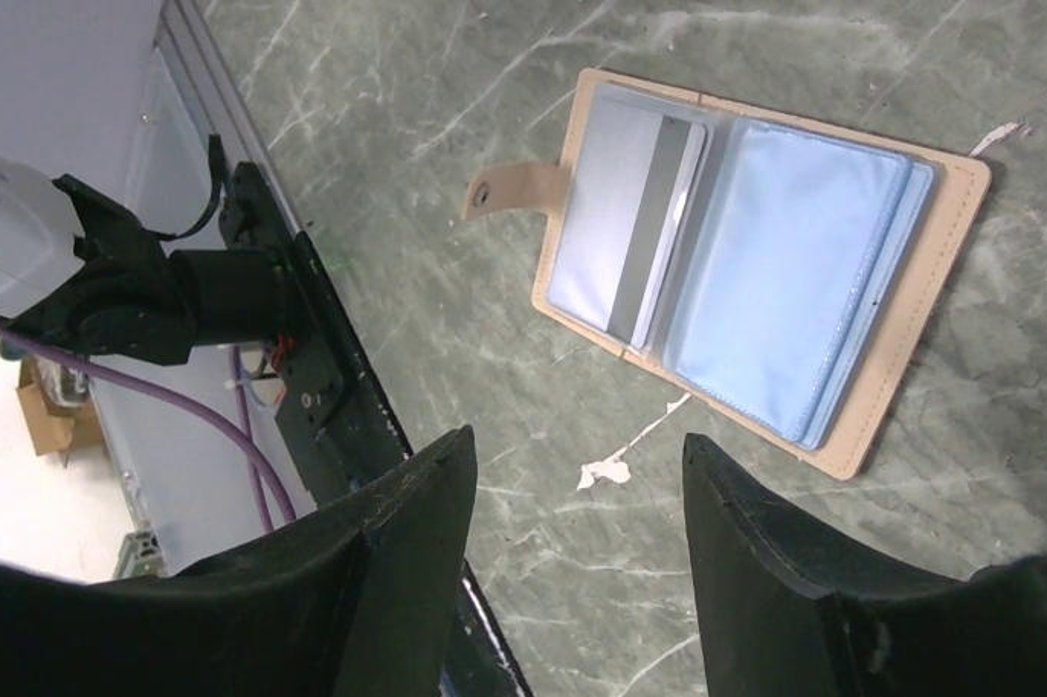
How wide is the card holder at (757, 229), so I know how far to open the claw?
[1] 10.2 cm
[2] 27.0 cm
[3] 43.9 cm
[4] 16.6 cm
1

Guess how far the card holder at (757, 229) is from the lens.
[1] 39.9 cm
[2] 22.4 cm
2

